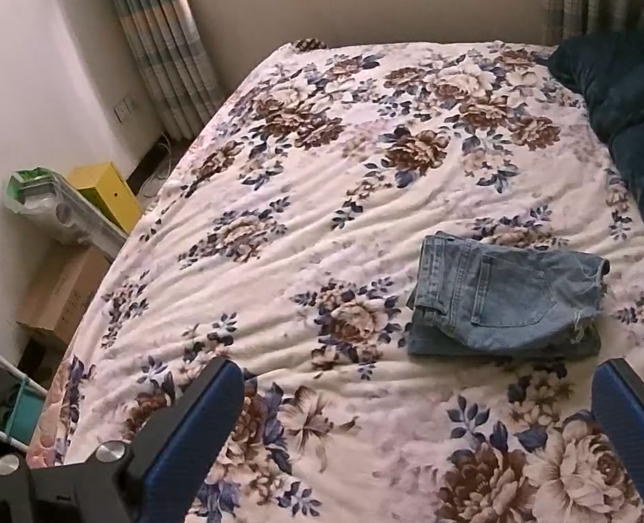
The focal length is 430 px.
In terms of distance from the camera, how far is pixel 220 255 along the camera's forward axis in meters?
0.95

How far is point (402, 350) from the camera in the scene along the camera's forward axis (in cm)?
70.1

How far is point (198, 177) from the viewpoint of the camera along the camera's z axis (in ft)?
3.96

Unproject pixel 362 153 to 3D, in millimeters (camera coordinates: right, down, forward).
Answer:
(98, -272, 1063)

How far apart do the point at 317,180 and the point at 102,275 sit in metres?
1.16

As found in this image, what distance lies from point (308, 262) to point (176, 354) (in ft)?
1.07

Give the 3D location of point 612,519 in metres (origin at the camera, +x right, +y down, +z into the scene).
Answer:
(0.384, 0.384, 0.432)

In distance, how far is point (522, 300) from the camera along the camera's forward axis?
2.135 feet

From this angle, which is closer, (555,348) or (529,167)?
(555,348)

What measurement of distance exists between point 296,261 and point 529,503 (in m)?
0.62

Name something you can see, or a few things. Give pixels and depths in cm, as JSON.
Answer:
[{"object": "yellow case", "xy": [101, 195], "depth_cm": 167.3}, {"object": "floral bedspread", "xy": [342, 195], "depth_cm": 97.6}]

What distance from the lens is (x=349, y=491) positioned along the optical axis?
0.58 meters

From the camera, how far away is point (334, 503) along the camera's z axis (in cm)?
57.0

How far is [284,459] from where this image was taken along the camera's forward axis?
0.64 meters

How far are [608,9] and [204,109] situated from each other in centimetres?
197.1

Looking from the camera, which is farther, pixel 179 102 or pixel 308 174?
pixel 179 102

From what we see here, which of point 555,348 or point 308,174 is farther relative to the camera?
point 308,174

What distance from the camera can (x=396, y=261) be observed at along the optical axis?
32.24 inches
